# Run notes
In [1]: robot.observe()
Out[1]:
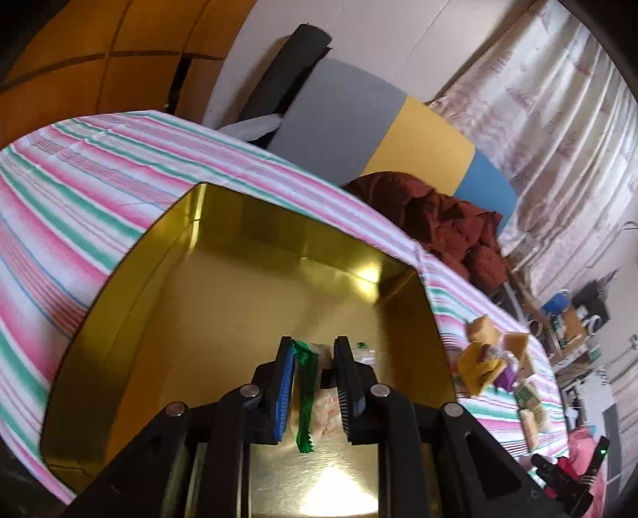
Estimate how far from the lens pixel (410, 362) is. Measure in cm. 24.1 cm.
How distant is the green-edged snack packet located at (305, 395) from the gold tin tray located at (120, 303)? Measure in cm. 14.0 cm.
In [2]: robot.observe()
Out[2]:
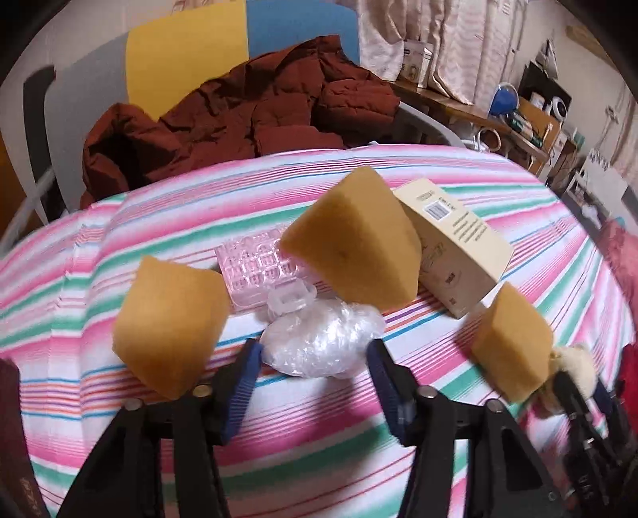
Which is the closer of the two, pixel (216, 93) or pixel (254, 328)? Pixel (254, 328).
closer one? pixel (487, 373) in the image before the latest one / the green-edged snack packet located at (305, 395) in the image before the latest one The green-edged snack packet located at (305, 395) in the image before the latest one.
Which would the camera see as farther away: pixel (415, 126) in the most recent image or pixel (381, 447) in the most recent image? Pixel (415, 126) in the most recent image.
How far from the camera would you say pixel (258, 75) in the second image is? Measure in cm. 47.5 cm.
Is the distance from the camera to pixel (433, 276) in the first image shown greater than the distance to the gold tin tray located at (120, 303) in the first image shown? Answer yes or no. Yes.
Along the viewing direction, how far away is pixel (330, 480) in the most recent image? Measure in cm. 9.5 cm.
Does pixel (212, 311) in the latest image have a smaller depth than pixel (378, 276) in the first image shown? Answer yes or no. Yes.
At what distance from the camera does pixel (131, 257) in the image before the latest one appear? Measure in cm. 13.5 cm.
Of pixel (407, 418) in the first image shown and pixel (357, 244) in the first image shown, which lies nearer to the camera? Pixel (407, 418) in the first image shown.
